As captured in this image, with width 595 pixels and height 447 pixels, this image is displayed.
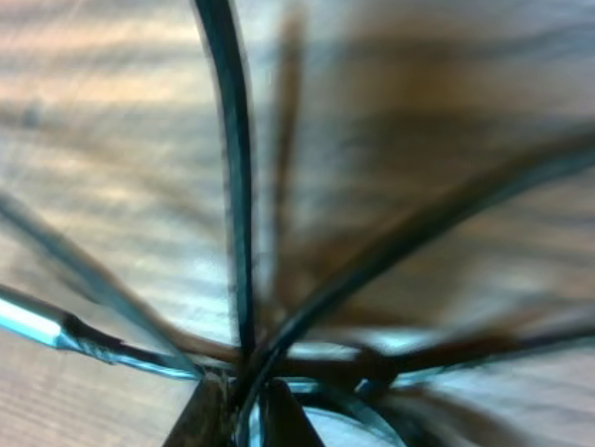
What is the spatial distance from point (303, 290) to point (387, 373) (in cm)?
2.7

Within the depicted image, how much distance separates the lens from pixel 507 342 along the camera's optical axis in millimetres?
100

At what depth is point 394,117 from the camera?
8.9 cm

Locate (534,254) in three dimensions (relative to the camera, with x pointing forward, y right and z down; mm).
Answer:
(92, 45, 6)

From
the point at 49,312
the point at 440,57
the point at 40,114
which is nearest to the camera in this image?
the point at 440,57

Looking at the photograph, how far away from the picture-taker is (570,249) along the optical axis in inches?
3.56

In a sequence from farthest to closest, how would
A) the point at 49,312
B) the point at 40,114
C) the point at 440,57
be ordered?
the point at 49,312
the point at 40,114
the point at 440,57

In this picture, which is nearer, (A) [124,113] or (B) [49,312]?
(A) [124,113]

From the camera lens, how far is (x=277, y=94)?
0.09 meters

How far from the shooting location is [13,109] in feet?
0.34

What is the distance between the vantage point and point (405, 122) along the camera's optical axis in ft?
0.29

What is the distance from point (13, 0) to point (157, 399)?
0.11 meters

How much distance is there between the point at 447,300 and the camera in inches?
3.90

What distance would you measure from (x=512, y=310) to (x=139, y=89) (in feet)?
0.29

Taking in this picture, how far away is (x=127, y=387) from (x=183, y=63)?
3.59 inches

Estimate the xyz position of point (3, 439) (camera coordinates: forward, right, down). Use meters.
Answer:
(0.152, -0.103, 0.076)

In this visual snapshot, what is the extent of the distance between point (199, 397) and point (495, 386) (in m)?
0.07

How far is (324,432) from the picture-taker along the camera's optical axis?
4.64 inches

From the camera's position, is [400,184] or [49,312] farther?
[49,312]

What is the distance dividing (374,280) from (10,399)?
0.13m

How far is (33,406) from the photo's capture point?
0.14 m

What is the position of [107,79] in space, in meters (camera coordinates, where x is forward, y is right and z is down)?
(0.098, -0.041, -0.031)
